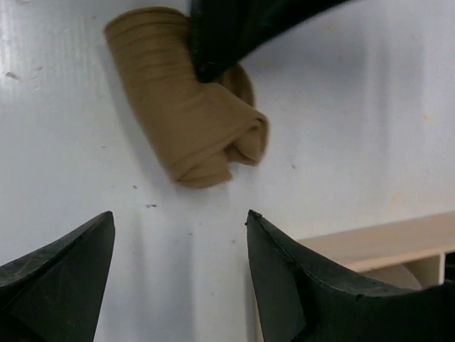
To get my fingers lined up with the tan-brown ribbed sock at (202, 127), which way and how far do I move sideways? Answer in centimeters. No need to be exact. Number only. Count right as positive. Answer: 1
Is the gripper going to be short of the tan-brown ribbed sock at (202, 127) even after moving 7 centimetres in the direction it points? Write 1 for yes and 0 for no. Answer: 0
